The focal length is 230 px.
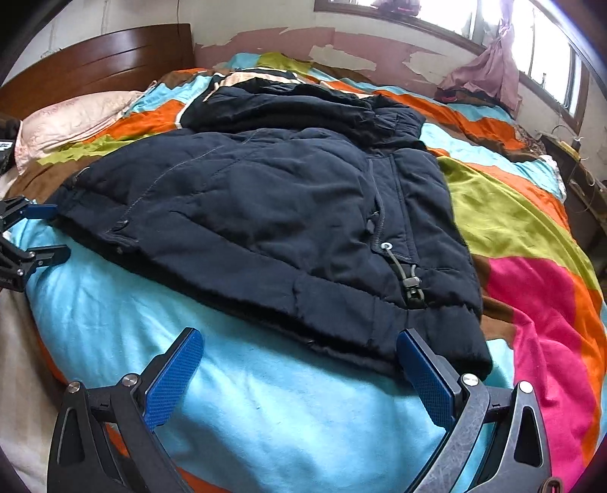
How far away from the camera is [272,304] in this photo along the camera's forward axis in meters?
0.116

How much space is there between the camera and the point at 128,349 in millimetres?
98

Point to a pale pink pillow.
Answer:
(72, 121)

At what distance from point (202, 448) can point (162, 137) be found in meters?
0.325

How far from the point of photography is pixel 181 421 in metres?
0.077

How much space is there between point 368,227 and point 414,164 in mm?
186

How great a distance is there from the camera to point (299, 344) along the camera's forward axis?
0.111 meters

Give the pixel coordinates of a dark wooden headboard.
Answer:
(99,65)

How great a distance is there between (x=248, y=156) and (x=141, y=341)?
0.196m

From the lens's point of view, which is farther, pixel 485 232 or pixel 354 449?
pixel 485 232

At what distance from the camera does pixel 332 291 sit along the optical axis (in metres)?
0.131

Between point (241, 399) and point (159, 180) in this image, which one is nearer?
point (241, 399)

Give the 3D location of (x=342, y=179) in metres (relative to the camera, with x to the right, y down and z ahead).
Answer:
(0.039, -0.077, 0.203)

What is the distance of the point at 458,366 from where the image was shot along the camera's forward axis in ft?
0.337

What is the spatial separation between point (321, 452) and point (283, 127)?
0.425 metres

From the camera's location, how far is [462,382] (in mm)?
61

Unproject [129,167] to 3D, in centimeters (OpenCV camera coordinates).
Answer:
(-16.9, -9.5, 17.0)

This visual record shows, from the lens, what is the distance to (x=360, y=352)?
0.109m

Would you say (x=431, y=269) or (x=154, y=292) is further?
(x=431, y=269)
